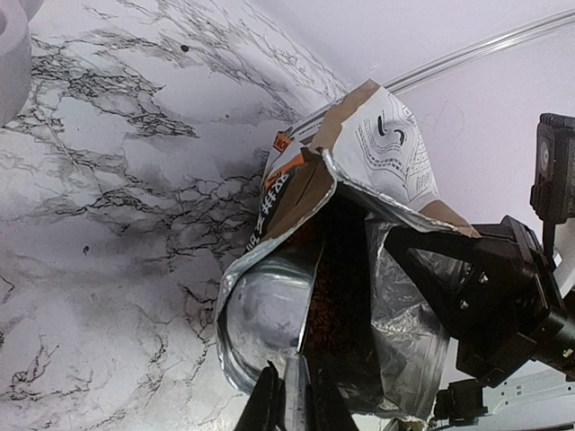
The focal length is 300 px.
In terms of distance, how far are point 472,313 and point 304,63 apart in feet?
1.729

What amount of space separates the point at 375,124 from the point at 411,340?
15.4cm

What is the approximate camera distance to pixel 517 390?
34.2cm

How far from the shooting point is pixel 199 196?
0.240m

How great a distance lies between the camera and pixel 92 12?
18.3cm

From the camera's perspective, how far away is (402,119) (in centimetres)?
23.8

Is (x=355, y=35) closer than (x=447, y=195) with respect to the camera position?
Yes

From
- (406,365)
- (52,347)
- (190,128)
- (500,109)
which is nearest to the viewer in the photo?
(52,347)

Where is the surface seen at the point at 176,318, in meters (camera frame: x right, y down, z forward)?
(-0.080, 0.066, 0.189)

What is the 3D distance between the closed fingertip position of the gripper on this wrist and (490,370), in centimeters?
11.5

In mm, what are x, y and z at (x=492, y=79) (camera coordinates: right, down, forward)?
(533, -379, 628)

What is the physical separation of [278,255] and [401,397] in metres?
0.129

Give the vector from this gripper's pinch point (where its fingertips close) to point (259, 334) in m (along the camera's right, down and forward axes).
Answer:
(-0.014, -0.009, 0.018)

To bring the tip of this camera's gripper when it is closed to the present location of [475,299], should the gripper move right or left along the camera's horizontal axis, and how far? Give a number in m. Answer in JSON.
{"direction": "right", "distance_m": 0.102}

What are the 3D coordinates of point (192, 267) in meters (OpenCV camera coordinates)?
(-0.074, 0.034, 0.214)

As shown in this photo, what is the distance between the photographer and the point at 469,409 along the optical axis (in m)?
0.386

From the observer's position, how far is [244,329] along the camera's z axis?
0.115m

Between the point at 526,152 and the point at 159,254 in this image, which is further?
the point at 526,152

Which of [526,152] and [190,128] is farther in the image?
[526,152]

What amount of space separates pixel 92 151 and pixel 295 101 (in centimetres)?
33.0

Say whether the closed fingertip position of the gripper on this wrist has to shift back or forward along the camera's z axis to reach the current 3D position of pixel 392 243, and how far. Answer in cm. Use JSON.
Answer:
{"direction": "forward", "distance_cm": 8.4}

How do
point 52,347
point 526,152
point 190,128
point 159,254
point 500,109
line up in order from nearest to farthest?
point 52,347 → point 159,254 → point 190,128 → point 526,152 → point 500,109

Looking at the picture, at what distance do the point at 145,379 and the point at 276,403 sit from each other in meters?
0.133

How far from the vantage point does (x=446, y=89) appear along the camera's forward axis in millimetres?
707

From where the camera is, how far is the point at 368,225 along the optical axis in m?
0.200

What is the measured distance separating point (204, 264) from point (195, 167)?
0.082 metres

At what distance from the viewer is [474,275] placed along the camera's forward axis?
149 millimetres
